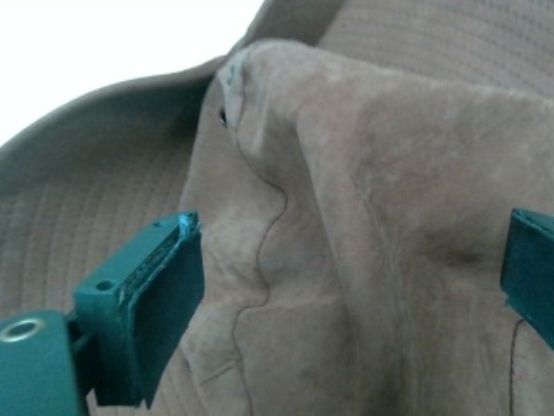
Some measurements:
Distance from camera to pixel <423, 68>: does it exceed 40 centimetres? no
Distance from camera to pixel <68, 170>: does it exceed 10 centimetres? yes
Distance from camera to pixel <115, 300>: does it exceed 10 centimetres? no
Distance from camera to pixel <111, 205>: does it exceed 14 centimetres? yes
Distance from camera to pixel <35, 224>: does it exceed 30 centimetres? no
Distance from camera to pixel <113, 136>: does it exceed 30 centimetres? no
